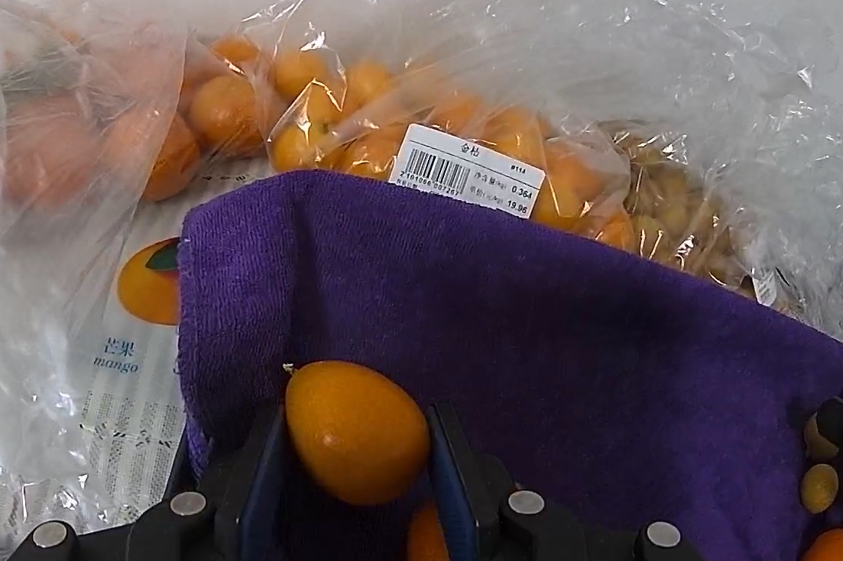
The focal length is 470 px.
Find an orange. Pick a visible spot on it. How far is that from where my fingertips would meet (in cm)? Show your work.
Where the fingertips would meet: at (353, 416), depth ≈ 13.1 cm
Orange: at (361, 434), depth ≈ 10.0 cm
Forward = object depth - fingertip depth = 10.0 - 13.1 = -3.1 cm
Right of the fingertips ≈ 0.2 cm
Down from the fingertips ≈ -0.4 cm
Distance = √(forward² + right² + down²) = √((-3.1)² + 0.2² + (-0.4)²) = 3.1 cm
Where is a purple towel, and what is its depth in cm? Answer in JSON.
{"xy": [637, 393], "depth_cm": 15.5}
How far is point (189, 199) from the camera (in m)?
0.183
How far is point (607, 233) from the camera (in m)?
0.176
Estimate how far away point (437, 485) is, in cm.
9.6
